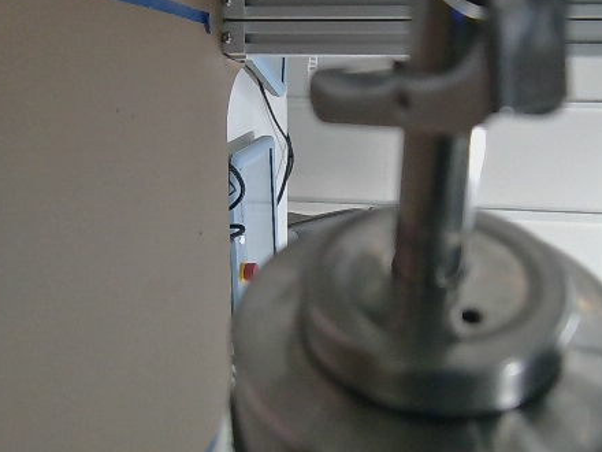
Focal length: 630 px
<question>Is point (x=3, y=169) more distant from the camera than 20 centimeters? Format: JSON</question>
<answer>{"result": true}</answer>
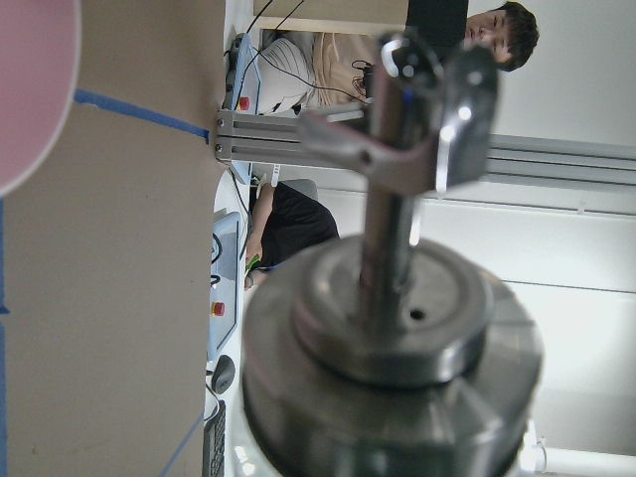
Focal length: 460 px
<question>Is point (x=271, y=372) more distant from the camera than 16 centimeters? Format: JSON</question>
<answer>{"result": false}</answer>
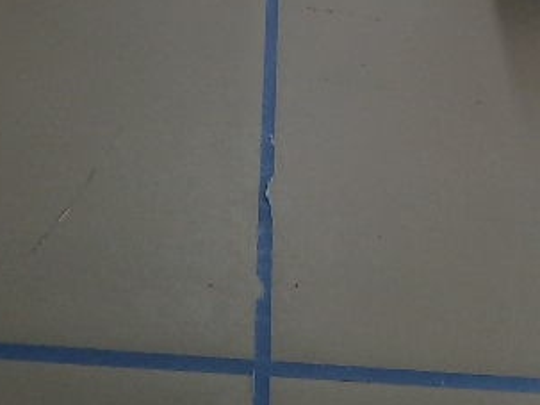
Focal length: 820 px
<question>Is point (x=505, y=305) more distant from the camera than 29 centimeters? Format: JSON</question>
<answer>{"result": true}</answer>
